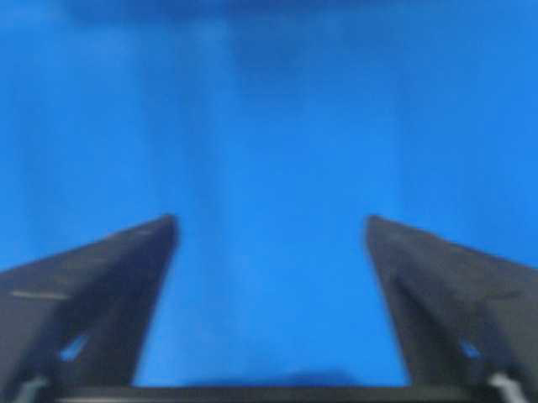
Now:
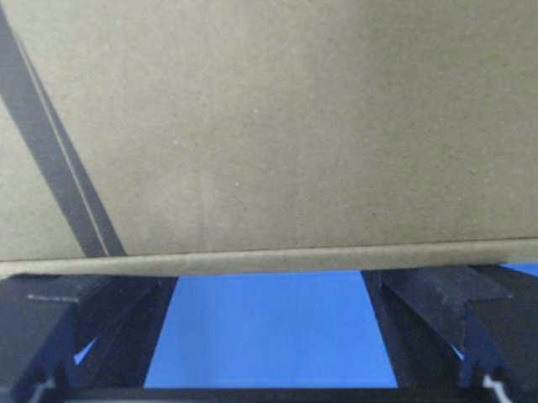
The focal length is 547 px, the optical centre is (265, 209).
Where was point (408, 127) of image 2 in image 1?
out of view
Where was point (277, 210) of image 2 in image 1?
out of view
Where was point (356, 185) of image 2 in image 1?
out of view
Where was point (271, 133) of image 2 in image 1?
out of view
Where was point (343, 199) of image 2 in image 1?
out of view
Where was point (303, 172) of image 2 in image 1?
out of view
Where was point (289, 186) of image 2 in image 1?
out of view
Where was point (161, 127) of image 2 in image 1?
out of view
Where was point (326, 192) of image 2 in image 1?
out of view
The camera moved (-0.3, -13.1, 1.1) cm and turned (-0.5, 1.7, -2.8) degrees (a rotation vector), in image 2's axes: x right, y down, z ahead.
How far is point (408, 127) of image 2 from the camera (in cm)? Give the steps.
Match in image 1: out of view, so can't triangulate
Estimated depth ~ 9.3 cm
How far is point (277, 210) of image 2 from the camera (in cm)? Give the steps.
Match in image 1: out of view, so can't triangulate
Estimated depth ~ 10.0 cm
